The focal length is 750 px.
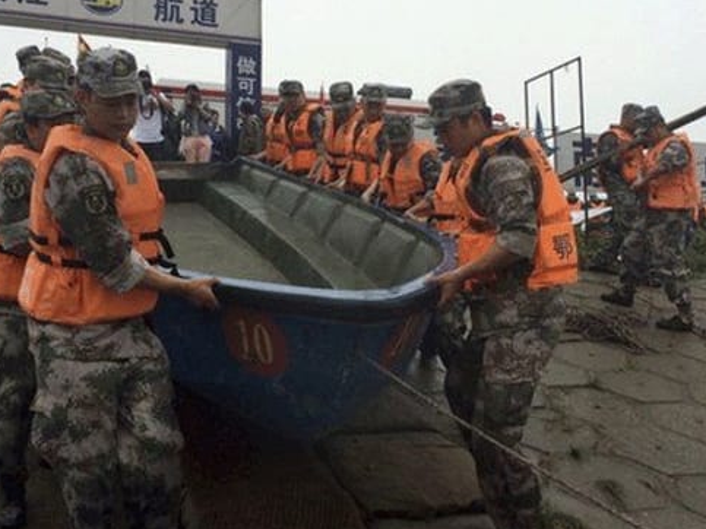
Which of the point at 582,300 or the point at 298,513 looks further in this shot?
the point at 582,300

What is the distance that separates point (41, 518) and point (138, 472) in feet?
3.19

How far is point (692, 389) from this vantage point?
509cm

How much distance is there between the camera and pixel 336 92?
7.39 m

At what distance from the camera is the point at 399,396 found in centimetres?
475

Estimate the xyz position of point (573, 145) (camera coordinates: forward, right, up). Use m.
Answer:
(12.85, 3.82, 2.06)

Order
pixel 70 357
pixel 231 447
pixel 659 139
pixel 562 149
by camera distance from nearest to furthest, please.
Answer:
pixel 70 357 → pixel 231 447 → pixel 659 139 → pixel 562 149

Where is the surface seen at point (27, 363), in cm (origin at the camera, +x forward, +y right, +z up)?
(316, -135, -41)

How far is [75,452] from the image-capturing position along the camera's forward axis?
240cm

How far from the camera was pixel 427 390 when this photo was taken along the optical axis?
16.3ft

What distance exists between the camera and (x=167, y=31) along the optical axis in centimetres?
1106

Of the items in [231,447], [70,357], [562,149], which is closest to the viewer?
[70,357]

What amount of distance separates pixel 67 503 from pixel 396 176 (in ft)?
12.4

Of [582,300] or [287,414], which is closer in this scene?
[287,414]

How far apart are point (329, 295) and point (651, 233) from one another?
15.7ft

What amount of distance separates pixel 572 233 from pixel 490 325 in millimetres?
518

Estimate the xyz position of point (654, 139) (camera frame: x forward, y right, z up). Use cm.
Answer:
(683, 278, 115)

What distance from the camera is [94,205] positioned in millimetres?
2311

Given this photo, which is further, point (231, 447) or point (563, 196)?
point (231, 447)

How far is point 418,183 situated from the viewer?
564 centimetres

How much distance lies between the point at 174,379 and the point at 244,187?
3.93 meters

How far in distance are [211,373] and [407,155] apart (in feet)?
9.74

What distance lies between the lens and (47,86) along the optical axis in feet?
10.5
